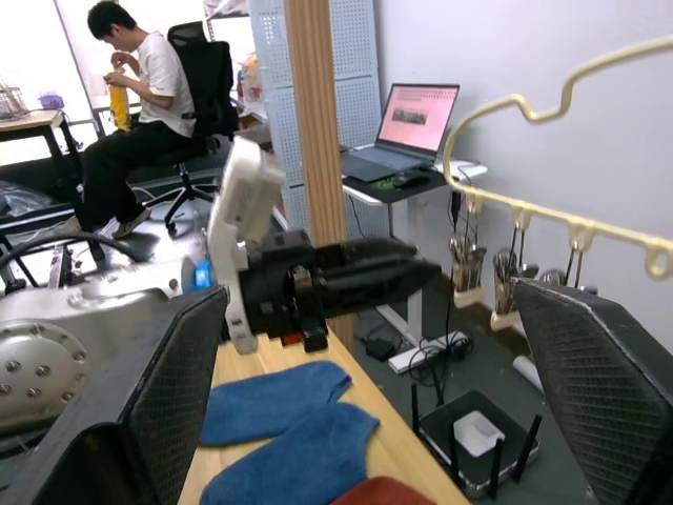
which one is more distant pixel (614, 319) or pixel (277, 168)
Pixel (277, 168)
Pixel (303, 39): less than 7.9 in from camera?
No
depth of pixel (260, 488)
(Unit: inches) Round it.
14 in
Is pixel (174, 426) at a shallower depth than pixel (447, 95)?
Yes
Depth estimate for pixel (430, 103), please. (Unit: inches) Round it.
52 in
